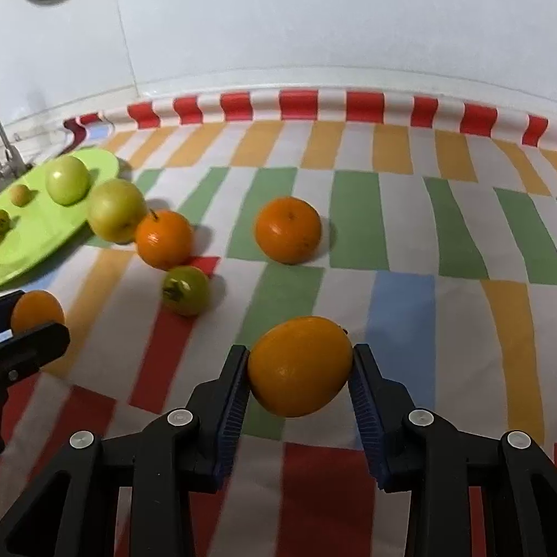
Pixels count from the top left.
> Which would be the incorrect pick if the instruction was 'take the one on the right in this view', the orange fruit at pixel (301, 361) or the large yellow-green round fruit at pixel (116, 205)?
the large yellow-green round fruit
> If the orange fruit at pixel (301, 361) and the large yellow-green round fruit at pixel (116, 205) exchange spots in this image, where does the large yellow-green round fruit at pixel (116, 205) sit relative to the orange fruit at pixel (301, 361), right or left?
right
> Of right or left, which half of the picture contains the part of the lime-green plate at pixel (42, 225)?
left
